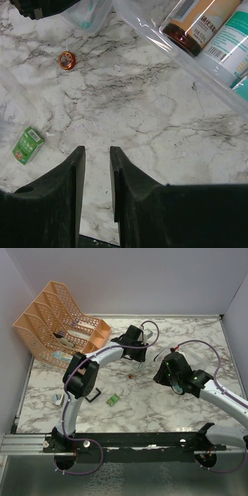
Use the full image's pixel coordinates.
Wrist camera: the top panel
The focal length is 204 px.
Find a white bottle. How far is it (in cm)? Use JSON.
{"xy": [237, 39], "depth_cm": 17.6}
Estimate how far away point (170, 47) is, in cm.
13.0
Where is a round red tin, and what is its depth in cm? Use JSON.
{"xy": [67, 59], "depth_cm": 29.0}
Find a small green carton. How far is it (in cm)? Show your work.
Pixel: (27, 145)
Edges: (19, 140), (36, 152)
Span in pixels = √((36 − 19)² + (152 − 140)²) = 21 px
Real span ≈ 3.6 cm
Depth = focal length × real span / span in pixels = 204 × 3.6 / 21 = 35.0 cm
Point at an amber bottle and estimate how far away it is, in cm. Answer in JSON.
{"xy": [199, 20], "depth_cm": 18.5}
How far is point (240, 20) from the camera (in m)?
0.176
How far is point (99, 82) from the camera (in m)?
0.285
